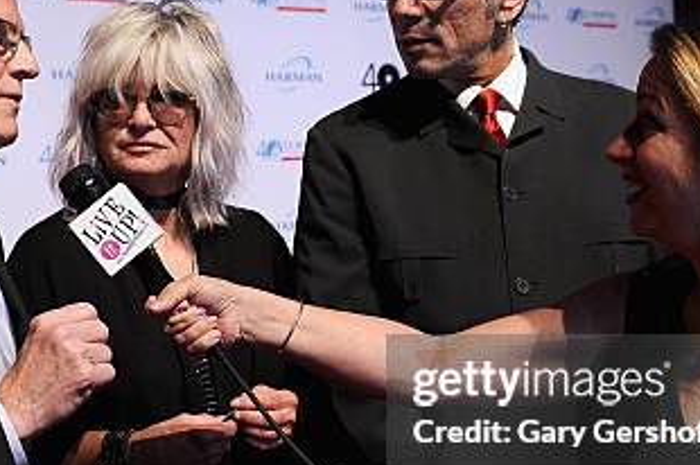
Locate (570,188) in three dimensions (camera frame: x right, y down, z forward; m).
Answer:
(0.37, -0.07, 2.19)

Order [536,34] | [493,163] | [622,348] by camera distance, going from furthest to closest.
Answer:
[536,34]
[493,163]
[622,348]

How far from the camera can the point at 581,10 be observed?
5387 millimetres

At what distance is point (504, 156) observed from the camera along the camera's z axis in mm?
2171

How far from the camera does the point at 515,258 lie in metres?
2.13

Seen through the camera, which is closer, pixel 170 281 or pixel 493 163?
pixel 170 281

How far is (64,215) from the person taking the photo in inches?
88.8

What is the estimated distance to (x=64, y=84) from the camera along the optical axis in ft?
12.8

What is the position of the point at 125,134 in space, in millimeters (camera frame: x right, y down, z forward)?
(-398, -174, 2262)

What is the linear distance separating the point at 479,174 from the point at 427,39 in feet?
0.83

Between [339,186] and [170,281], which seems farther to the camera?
[339,186]

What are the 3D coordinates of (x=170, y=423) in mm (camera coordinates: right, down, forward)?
(-285, 303, 2022)

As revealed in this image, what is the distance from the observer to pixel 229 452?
2185 millimetres

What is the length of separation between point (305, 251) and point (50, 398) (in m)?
0.81

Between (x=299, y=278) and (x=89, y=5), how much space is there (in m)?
2.10

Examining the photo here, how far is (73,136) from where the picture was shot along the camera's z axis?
2.33 meters

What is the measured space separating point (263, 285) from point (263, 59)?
2227 mm

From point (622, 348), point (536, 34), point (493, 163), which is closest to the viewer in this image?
point (622, 348)

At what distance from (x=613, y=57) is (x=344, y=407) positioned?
376 centimetres

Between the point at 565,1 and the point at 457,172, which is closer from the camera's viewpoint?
the point at 457,172

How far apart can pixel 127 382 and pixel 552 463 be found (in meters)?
0.72

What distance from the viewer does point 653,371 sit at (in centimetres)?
176

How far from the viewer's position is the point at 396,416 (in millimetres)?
2005
